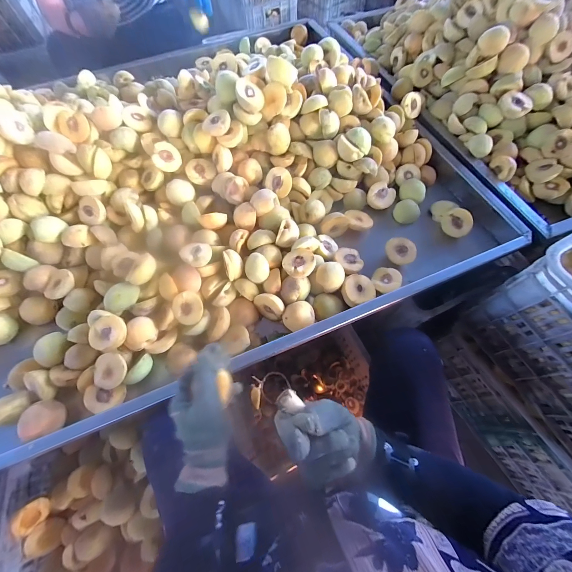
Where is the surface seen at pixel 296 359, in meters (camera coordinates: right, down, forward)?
(0.031, 0.212, 0.773)

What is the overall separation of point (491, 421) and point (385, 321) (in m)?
0.362

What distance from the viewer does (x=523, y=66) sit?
61.7 cm

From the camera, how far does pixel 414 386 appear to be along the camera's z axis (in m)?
0.455

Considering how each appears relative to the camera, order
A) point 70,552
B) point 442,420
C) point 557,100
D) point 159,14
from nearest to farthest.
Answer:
1. point 442,420
2. point 70,552
3. point 557,100
4. point 159,14

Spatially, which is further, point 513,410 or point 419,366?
point 513,410

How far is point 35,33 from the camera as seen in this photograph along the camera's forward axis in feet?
4.399

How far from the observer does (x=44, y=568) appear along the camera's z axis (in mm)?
535

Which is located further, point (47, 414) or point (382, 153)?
point (382, 153)

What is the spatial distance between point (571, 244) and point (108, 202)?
0.866 meters

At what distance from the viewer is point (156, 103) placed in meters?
0.662

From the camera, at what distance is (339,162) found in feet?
2.040

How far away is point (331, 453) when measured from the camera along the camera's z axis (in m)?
0.275

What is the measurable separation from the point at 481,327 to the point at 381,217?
0.342 m

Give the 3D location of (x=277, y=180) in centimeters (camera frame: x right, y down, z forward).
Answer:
(-1.8, -23.3, 59.3)

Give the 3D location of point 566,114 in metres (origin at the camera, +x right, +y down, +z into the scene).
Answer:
(0.627, -0.385, 0.599)

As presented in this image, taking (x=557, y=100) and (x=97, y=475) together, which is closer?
(x=97, y=475)

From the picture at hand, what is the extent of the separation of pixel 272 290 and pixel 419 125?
0.606 m

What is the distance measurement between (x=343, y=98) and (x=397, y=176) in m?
0.219

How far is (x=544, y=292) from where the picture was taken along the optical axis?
1.477 ft

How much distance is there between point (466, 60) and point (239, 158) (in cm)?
64.5

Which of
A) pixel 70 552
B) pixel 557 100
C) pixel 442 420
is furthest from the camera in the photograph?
pixel 557 100

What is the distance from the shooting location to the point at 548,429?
544 mm
